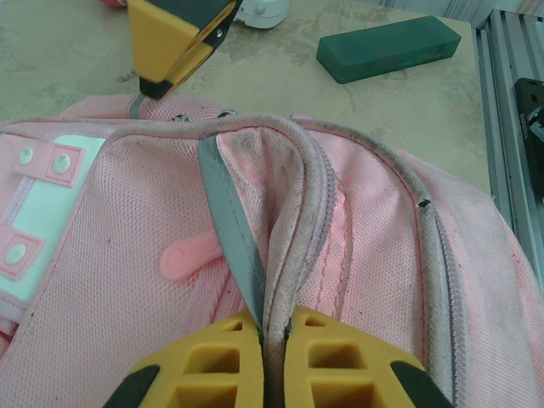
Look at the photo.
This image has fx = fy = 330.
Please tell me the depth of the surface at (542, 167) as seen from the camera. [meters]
It's about 0.353 m away.
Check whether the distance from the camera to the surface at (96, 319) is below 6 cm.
No
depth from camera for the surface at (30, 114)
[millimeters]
That's 373 mm.
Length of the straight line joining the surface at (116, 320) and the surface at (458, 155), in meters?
Close to 0.373 m.
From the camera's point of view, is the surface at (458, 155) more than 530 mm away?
No
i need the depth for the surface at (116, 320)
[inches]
Roughly 5.2 in.
